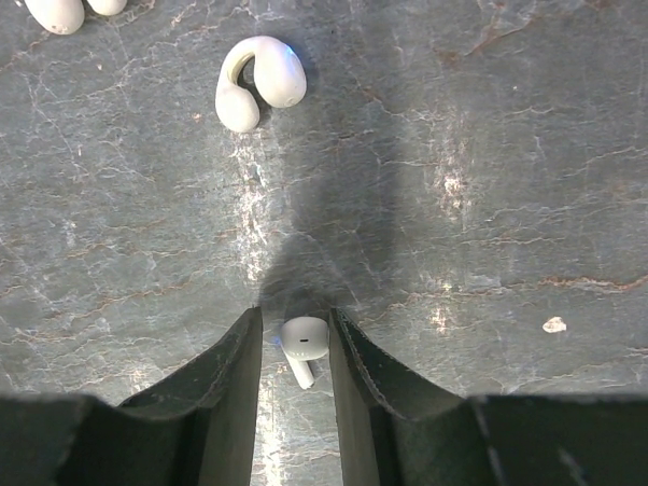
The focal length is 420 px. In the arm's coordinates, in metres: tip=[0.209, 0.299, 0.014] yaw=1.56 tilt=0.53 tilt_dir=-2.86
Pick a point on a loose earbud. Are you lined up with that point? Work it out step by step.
Loose earbud: at (304, 338)
Spot straight below the gripper: (298, 312)
Gap right in the picture: about 0.002 m
Gap up in the picture: about -0.009 m
Picture right, in the arm's axes = (cos(yaw), sin(yaw)) = (cos(1.56), sin(1.56)) = (0.011, 1.000)
Picture up, in the arm's axes = (-sin(yaw), cos(yaw)) = (-1.000, 0.011)
Move = gap right * picture right + gap up * picture up = 0.002 * (0.011, 1.000) + (-0.009) * (-1.000, 0.011) = (0.009, 0.002) m
Goal = tip + move = (0.209, 0.299) + (0.009, 0.002) = (0.218, 0.301) m
Length of the move = sqrt(0.009^2 + 0.002^2) = 0.009 m
Lined up (within 0.02 m)? 0.009 < 0.02, so yes
